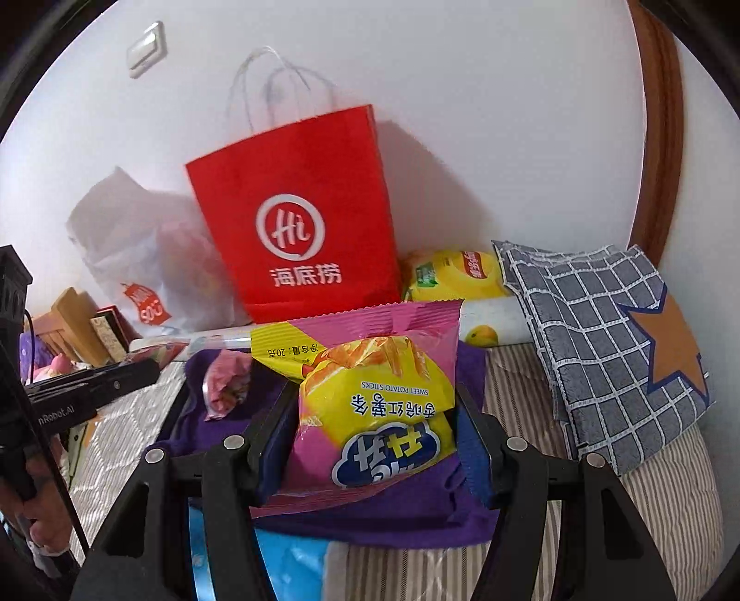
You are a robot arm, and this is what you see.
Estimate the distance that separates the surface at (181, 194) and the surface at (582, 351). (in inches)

24

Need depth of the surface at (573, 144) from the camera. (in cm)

29

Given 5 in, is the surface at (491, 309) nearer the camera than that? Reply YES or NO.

NO

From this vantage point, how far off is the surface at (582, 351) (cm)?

24

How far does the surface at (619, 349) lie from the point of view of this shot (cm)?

24

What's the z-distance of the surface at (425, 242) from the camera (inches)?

17

